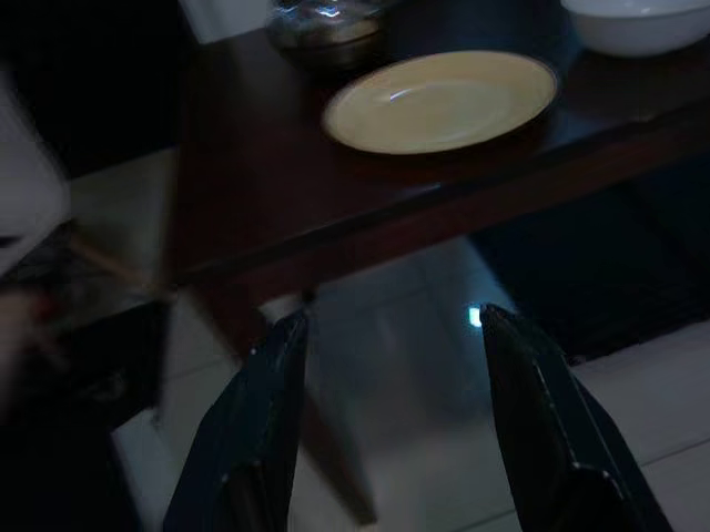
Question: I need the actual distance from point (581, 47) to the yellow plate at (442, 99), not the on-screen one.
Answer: 0.163 meters

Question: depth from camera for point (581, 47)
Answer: 0.482 meters

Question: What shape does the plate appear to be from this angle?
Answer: It looks like an oval from this angle.

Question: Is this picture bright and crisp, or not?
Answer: No, it is quite dark and somewhat blurry.

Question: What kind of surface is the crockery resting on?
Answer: A dark, glossy tabletop

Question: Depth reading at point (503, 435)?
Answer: 0.092 meters

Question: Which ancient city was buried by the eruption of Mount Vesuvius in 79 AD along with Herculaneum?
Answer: Pompeii was buried along with Herculaneum.

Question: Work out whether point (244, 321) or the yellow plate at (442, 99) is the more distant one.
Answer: the yellow plate at (442, 99)

